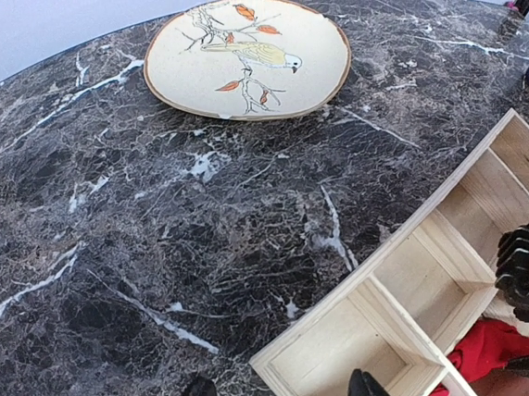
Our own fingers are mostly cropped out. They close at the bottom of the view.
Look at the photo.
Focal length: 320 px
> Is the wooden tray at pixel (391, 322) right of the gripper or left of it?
Right
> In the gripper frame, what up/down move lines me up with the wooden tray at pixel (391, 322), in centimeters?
4.4 centimeters down
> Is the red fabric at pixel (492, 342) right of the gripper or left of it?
Right
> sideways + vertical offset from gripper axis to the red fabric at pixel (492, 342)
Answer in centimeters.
14.4 centimeters right and 6.0 centimeters down
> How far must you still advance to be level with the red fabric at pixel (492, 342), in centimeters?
6.0 centimeters
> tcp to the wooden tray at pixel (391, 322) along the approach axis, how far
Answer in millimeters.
76 millimeters
